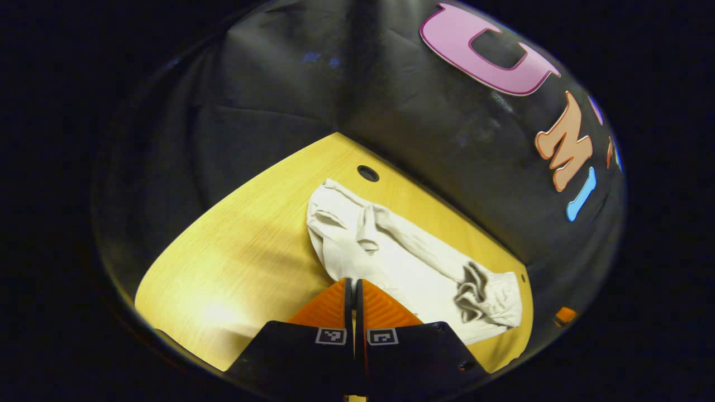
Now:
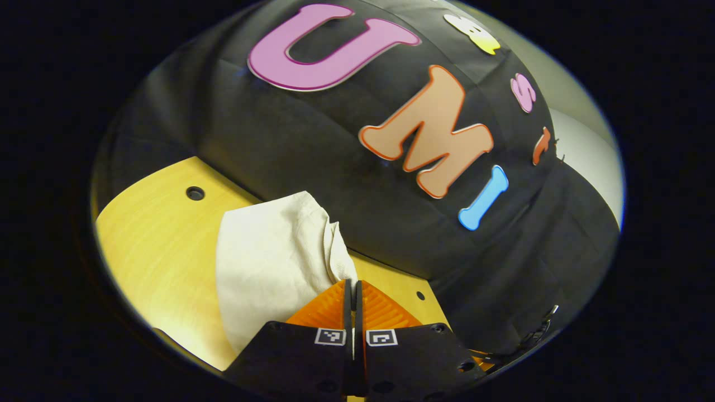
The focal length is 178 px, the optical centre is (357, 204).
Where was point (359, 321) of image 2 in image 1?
on the gripper
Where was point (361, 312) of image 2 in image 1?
on the gripper
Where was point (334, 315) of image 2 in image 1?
on the gripper
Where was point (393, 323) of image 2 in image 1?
on the gripper
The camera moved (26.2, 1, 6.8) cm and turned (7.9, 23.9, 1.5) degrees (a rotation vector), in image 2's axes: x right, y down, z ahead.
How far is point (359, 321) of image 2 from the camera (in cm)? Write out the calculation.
In image 1: it moves with the camera, so can't triangulate
Estimated depth ≈ 7.6 cm
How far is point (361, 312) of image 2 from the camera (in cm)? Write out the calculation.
In image 1: it moves with the camera, so can't triangulate
Estimated depth ≈ 8.6 cm
